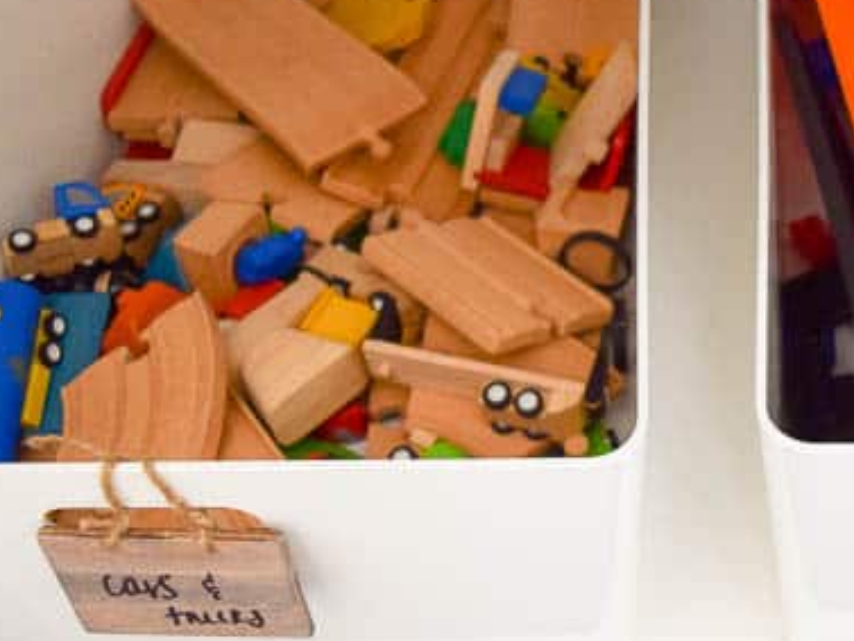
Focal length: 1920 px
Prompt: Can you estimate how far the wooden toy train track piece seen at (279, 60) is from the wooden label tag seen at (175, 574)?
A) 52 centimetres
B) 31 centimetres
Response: B) 31 centimetres

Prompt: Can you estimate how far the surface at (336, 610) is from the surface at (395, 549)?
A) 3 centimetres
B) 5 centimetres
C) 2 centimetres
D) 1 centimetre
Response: B) 5 centimetres

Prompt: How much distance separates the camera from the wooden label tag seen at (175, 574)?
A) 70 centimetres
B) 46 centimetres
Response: A) 70 centimetres

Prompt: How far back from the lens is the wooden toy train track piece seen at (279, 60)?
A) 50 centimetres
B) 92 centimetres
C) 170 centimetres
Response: B) 92 centimetres

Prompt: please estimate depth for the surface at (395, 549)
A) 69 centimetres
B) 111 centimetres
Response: A) 69 centimetres

